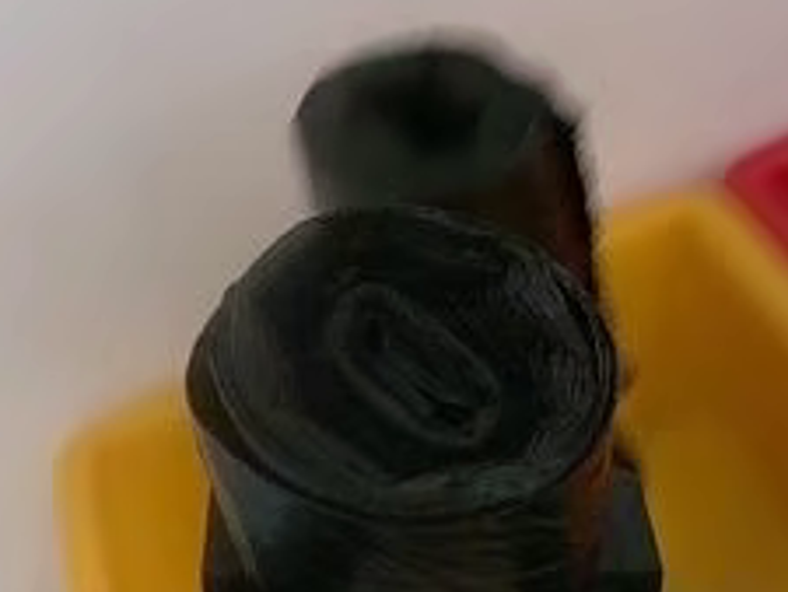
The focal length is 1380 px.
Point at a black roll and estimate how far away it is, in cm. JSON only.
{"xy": [432, 124], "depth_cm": 22.8}
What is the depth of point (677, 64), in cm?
33.6
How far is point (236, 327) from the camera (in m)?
0.152
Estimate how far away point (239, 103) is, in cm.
30.1
